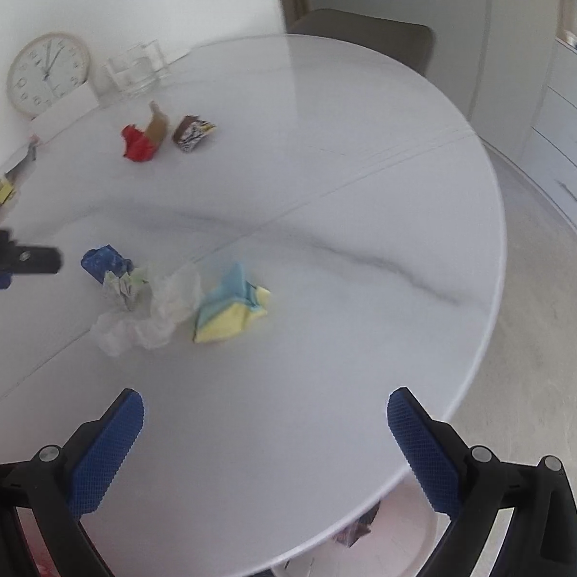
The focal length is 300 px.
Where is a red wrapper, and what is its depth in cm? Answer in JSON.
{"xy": [140, 142], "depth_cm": 32.7}
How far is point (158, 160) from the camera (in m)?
0.350
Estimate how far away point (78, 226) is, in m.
0.327
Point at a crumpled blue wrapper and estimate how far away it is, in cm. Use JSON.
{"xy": [103, 261], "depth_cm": 25.0}
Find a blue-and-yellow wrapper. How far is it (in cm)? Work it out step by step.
Position in the image: (231, 307)
Endpoints: (198, 343), (254, 285)
Apparent size = √((254 − 198)² + (343 − 285)²) = 81 px
True size ≈ 5.9 cm
Depth = focal length × true size / apparent size = 300 × 5.9 / 81 = 21.9 cm
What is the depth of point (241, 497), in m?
0.175
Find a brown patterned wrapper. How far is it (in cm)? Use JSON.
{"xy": [193, 130], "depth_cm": 33.6}
